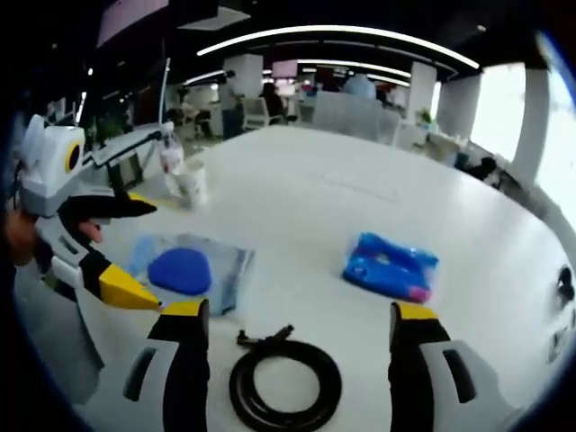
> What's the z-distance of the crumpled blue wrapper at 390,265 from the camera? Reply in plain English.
That's 24.1 centimetres.
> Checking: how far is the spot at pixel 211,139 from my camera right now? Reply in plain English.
Roughly 364.0 centimetres.
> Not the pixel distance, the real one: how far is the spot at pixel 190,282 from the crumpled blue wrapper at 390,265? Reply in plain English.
27.3 centimetres
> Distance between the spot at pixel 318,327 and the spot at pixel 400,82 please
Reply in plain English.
roughly 609.4 centimetres
